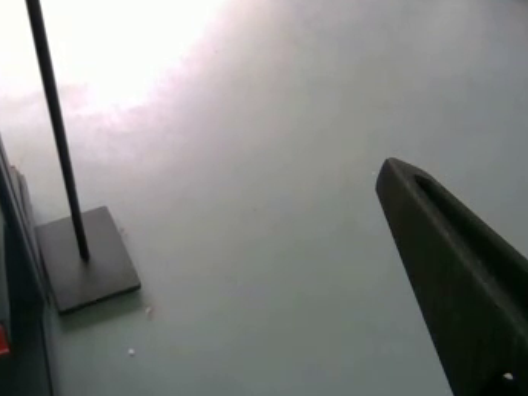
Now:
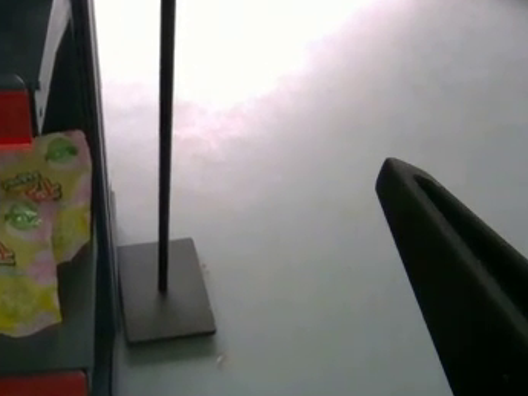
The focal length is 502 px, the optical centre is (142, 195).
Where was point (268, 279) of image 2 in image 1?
[183, 230]
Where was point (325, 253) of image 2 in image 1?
[231, 198]
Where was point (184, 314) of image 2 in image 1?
[107, 275]
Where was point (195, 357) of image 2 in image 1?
[124, 313]
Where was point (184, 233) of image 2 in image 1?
[97, 203]
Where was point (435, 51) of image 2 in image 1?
[306, 2]
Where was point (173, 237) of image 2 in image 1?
[86, 209]
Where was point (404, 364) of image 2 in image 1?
[312, 282]
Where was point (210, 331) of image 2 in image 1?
[135, 286]
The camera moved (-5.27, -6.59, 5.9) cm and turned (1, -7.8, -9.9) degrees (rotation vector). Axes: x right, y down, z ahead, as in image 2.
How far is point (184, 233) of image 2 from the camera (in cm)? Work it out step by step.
Match in image 1: (97, 203)
Lens distortion: small
Corrected for the turn = (97, 203) rotated by (-1, 7.8, 9.9) degrees = (164, 210)
Disparity in y = 210 − 233 = -23 px
Pixels from centre = 210 − 195 = 15 px
Depth = (focal length × move down − pixels from centre × move ahead) ÷ disparity = (502 × (-6.59) − 15 × 5.9) ÷ (-23) = (-3308.18 − 88.5) ÷ (-23) = -3396.68 ÷ (-23) = 147.7 cm
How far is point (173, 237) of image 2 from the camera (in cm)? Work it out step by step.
Match in image 1: (86, 209)
Lens distortion: small
Corrected for the turn = (86, 209) rotated by (-1, 7.8, 9.9) degrees = (152, 214)
Disparity in y = 214 − 237 = -23 px
Pixels from centre = 214 − 195 = 19 px
Depth = (focal length × move down − pixels from centre × move ahead) ÷ disparity = (502 × (-6.59) − 19 × 5.9) ÷ (-23) = (-3308.18 − 112.1) ÷ (-23) = -3420.28 ÷ (-23) = 148.7 cm
